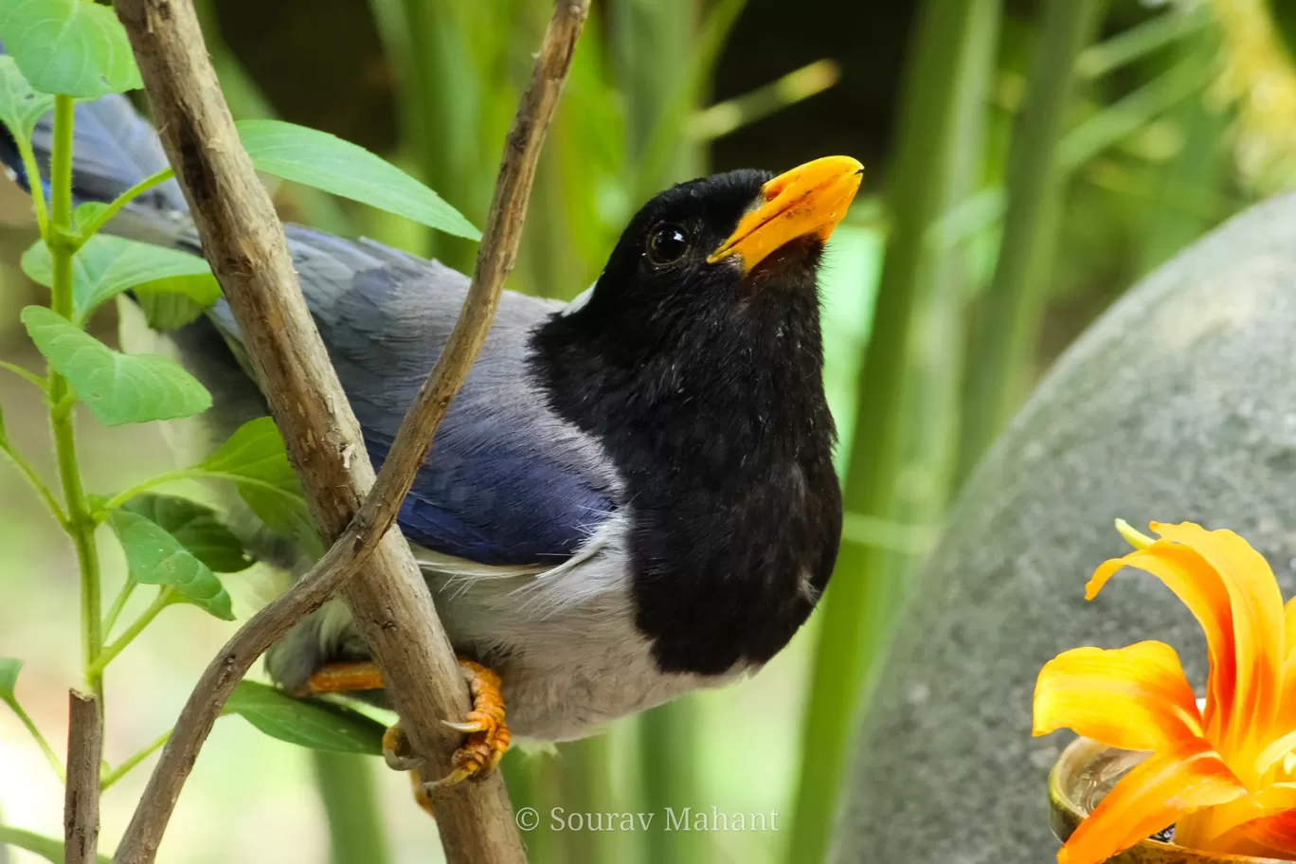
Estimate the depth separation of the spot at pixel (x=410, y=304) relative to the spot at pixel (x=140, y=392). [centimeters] Approx. 14.9 centimetres
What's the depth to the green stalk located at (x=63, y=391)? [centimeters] Approx. 42.8 centimetres
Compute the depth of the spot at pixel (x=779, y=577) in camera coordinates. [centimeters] Approx. 51.0 centimetres
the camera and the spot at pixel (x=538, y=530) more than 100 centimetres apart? No
